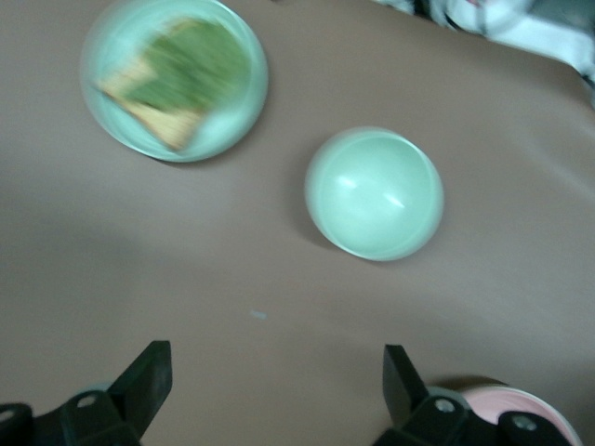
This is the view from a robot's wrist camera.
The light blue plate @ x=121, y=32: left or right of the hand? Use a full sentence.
To grasp the light blue plate @ x=121, y=32, the jaws have to slide left.

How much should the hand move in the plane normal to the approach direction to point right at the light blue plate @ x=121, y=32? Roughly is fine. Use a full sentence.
In the end effector's frame, pointing the fingers straight at the light blue plate @ x=121, y=32 calls for a shift of 20 centimetres left and 27 centimetres up.

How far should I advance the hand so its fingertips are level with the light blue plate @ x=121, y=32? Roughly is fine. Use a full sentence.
To be level with the light blue plate @ x=121, y=32, the gripper must still advance 29 centimetres.

